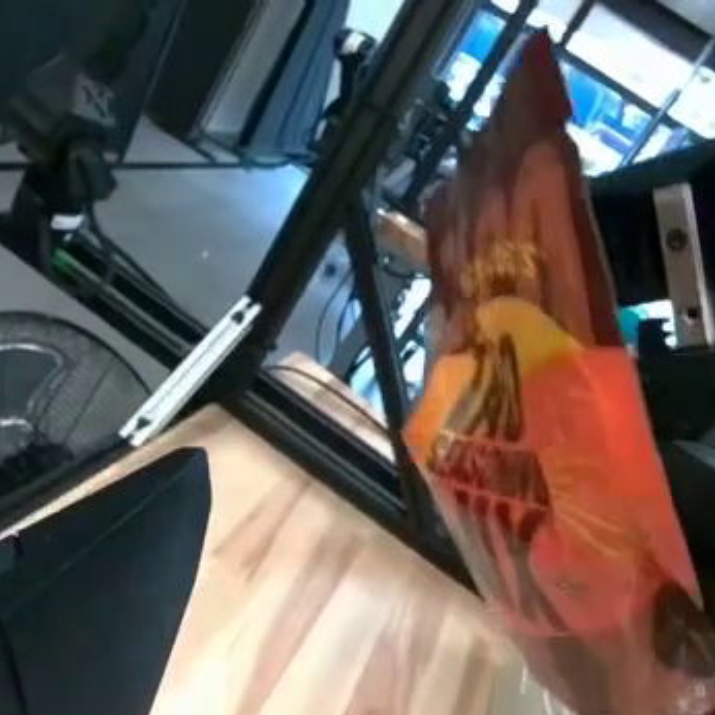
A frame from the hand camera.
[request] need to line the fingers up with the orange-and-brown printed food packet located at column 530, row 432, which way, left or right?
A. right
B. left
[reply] A
